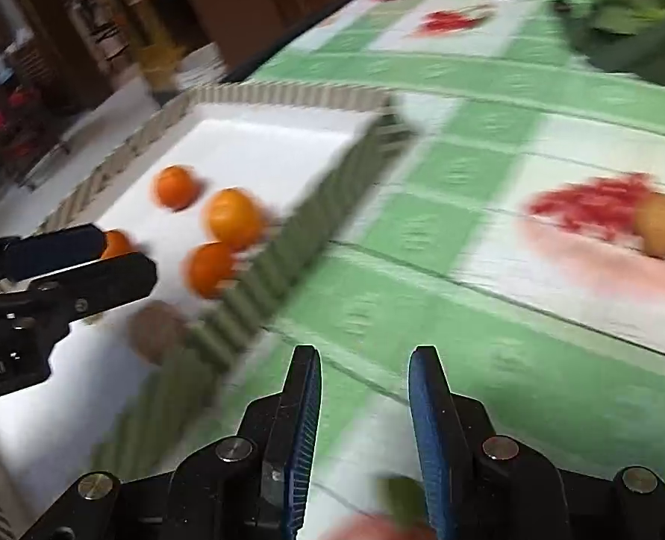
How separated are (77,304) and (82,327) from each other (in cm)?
15.6

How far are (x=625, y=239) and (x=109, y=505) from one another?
0.216 metres

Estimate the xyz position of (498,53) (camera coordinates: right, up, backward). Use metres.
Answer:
(0.130, 0.171, -0.319)

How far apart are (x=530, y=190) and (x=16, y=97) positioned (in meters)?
3.349

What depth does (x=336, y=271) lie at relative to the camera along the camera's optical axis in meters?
0.232

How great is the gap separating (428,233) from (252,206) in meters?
0.097

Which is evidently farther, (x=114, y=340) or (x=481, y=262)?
(x=114, y=340)

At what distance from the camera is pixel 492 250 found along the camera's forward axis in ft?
0.677

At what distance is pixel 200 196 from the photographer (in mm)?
317

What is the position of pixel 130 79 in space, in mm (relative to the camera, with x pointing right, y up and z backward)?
(-1728, 1577, -3379)

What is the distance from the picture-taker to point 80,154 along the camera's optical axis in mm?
2626

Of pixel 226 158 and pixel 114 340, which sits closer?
pixel 114 340

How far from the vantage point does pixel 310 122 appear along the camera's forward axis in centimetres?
31.5

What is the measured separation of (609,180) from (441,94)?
0.143 metres

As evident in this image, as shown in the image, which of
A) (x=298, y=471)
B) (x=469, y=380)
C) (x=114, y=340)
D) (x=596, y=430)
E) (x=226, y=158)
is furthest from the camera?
(x=226, y=158)

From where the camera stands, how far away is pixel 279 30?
1.405 meters

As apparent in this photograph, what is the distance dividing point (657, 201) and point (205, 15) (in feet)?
5.729

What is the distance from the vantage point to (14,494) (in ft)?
0.650

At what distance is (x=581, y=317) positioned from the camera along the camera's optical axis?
0.170 meters

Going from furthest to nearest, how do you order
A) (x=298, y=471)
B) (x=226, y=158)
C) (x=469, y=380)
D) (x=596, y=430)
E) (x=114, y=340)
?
(x=226, y=158) → (x=114, y=340) → (x=469, y=380) → (x=596, y=430) → (x=298, y=471)

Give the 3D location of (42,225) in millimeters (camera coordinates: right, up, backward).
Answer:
(-233, 32, -316)

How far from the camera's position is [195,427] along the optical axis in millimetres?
198

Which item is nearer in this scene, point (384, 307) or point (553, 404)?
point (553, 404)
